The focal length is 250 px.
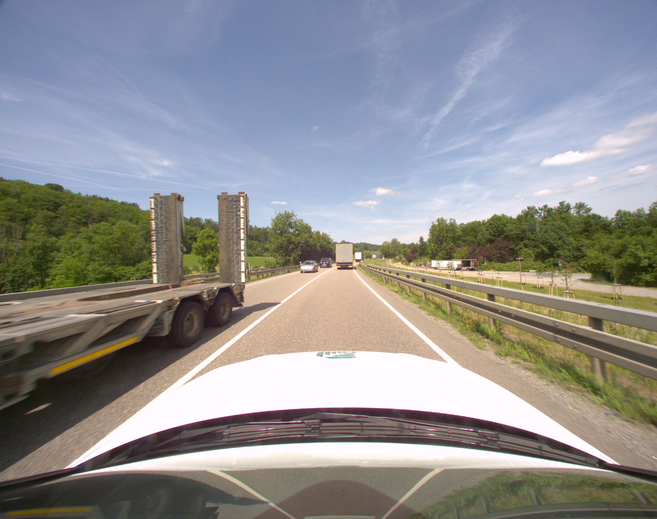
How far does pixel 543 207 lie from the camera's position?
248 feet

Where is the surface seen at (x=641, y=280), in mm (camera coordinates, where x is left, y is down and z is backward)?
(-44273, 3196, -35319)

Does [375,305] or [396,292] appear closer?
[375,305]

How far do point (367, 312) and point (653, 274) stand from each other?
2022 inches

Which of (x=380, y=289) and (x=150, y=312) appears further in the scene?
(x=380, y=289)

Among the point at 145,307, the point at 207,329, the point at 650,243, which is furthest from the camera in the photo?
the point at 650,243

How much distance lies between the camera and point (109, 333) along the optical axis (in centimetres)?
285

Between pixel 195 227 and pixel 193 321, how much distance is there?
14.0 feet

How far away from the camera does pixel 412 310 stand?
7.23m

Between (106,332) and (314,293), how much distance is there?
27.5 ft

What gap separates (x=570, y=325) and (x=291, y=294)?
962 cm

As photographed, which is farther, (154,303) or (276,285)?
(276,285)

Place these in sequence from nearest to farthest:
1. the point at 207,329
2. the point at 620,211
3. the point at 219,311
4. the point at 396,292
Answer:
the point at 207,329
the point at 219,311
the point at 396,292
the point at 620,211

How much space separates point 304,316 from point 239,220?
3643 millimetres

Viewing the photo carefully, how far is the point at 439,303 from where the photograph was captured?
27.6 ft

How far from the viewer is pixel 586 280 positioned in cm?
4455

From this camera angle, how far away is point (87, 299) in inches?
166

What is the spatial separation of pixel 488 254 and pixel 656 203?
126ft

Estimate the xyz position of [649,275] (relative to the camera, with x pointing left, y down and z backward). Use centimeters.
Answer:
(-4455, 246, -3467)

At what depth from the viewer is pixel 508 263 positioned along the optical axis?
234 feet

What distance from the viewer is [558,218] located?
6759 cm

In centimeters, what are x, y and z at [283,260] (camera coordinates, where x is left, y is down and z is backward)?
(1086, 59, -5368)

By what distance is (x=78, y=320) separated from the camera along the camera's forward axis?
2.50m
